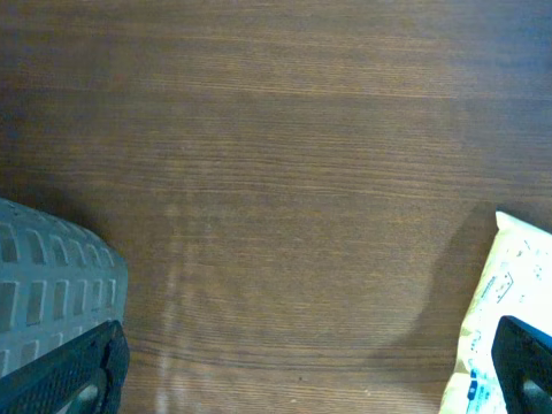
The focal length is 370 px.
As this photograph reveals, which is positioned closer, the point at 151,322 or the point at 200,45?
the point at 151,322

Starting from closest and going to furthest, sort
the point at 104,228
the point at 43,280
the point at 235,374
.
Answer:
1. the point at 43,280
2. the point at 235,374
3. the point at 104,228

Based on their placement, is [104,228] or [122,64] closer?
[104,228]

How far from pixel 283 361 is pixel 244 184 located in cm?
17.2

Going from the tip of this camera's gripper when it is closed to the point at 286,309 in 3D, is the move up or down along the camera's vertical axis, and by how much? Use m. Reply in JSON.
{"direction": "down", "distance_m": 0.063}

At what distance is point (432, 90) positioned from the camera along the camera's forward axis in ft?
1.21

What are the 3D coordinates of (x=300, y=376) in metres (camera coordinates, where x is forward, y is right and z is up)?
(0.339, 0.023, -0.155)

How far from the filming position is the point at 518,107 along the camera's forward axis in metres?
0.35

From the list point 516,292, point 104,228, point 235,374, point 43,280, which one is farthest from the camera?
point 104,228

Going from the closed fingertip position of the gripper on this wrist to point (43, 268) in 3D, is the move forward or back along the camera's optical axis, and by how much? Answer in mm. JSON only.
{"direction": "forward", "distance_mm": 146}

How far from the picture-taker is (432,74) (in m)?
0.37

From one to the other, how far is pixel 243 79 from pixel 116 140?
0.14 m

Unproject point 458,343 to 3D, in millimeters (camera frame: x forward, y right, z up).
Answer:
(324, 167, -125)

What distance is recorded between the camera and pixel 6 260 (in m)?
0.21

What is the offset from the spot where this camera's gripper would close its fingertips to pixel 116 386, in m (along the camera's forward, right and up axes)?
(0.002, -0.048, -0.011)

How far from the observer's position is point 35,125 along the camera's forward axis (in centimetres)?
41.7

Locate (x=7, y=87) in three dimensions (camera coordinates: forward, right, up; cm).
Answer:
(42.9, -28.7, 12.8)

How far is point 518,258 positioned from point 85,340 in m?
0.32

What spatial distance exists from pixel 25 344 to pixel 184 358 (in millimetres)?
154

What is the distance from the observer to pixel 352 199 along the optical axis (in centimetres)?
36.1

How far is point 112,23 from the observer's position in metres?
0.43

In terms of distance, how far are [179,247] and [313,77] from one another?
0.22m

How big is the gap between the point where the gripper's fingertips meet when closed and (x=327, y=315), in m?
0.26

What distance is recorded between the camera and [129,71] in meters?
0.41

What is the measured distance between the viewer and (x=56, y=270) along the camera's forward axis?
10.03 inches

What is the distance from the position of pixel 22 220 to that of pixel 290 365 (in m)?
0.24

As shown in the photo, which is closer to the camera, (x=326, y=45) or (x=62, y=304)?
(x=62, y=304)
